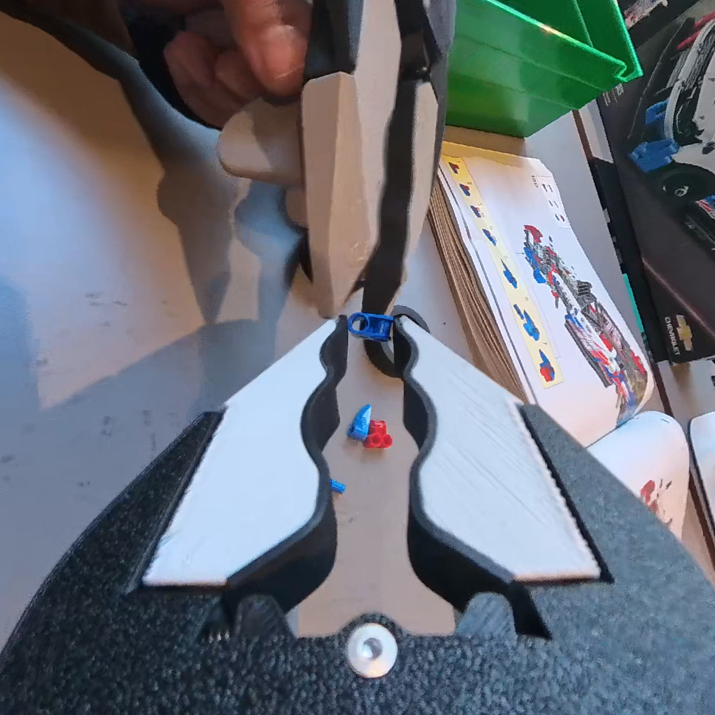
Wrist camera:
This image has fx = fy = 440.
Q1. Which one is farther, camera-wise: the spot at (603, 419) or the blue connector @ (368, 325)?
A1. spot at (603, 419)

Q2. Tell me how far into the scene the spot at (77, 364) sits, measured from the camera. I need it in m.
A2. 0.179

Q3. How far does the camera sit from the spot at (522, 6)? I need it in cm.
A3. 41.1

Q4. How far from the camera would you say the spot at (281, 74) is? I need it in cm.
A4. 13.6

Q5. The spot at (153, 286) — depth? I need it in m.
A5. 0.203

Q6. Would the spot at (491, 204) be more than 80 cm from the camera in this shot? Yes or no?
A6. no

